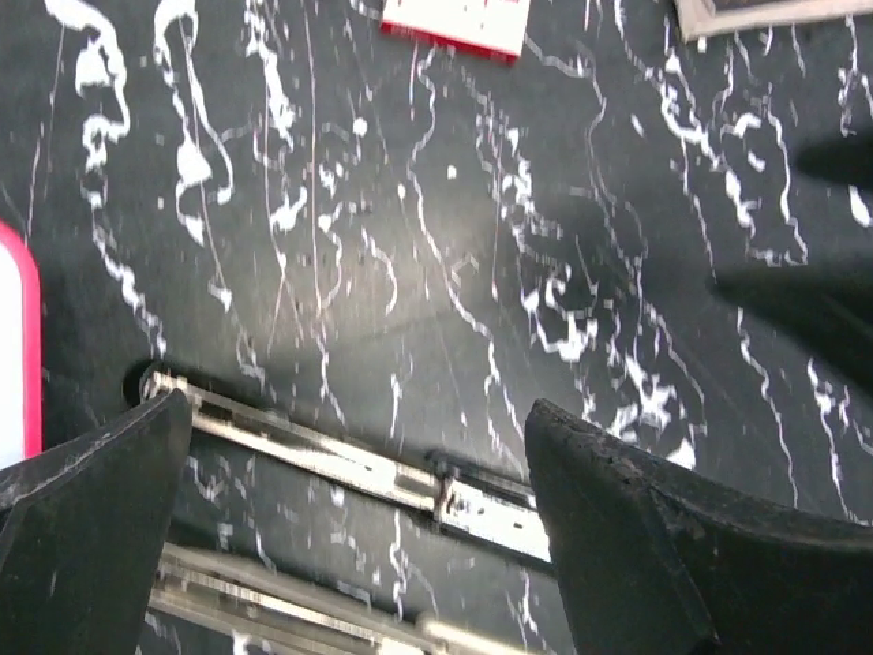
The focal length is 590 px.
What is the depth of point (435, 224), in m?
0.28
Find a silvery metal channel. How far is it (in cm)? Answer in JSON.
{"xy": [467, 505], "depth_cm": 25.3}
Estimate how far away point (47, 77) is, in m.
0.26
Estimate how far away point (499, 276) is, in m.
0.29
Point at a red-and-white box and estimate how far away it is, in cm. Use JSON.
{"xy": [479, 26], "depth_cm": 27.8}
